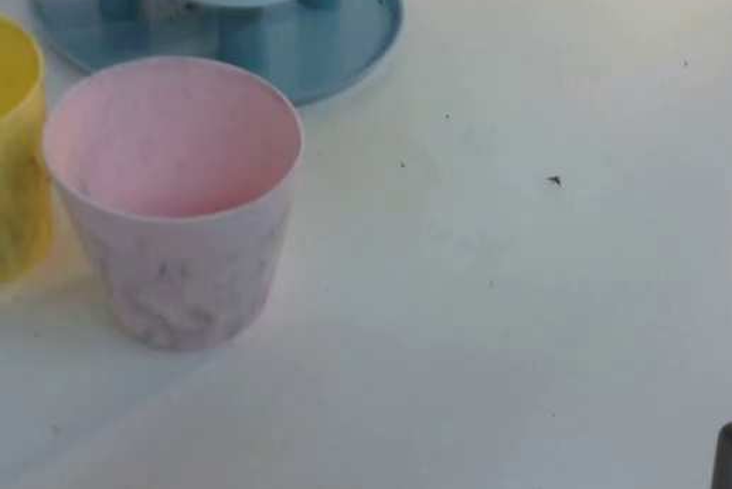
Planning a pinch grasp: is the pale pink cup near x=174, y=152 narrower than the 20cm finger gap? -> Yes
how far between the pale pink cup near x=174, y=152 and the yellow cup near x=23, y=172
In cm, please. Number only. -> 5.1
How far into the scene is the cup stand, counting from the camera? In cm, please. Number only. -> 43.5
